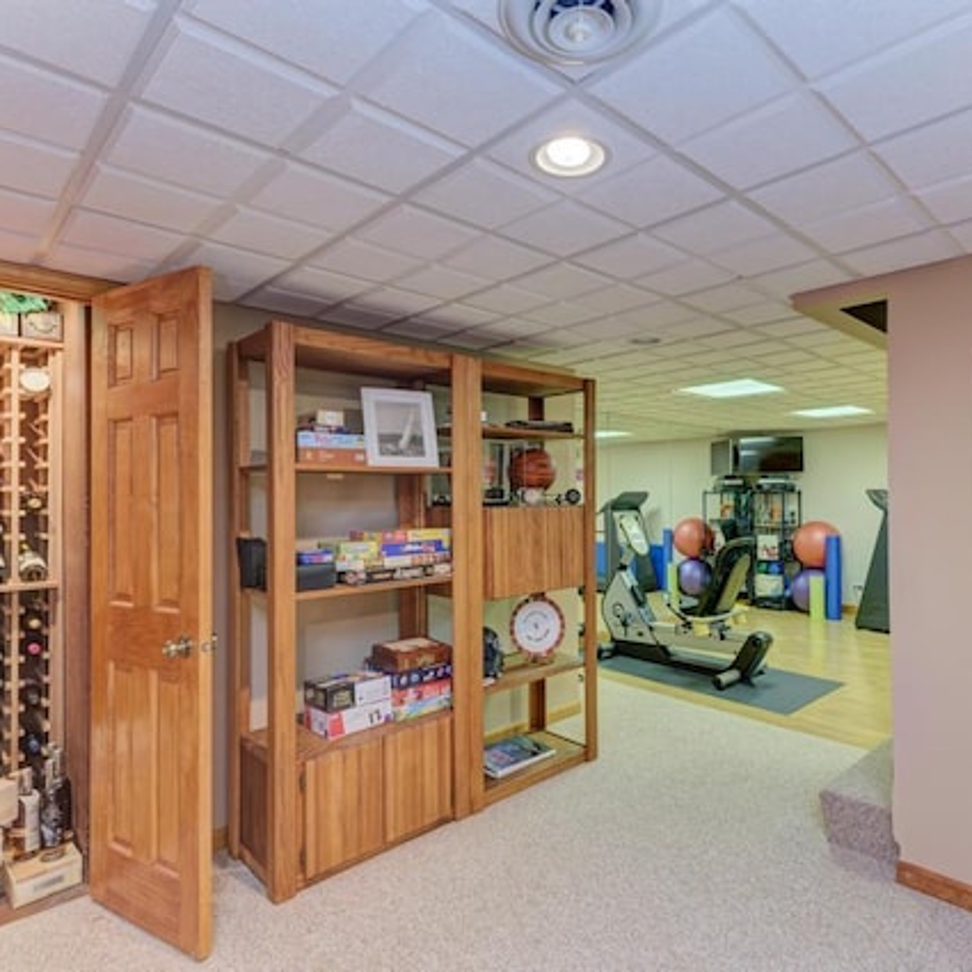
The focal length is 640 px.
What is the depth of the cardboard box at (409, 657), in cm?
302.9
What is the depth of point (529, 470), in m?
3.611
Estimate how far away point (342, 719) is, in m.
2.750
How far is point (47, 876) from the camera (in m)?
2.480
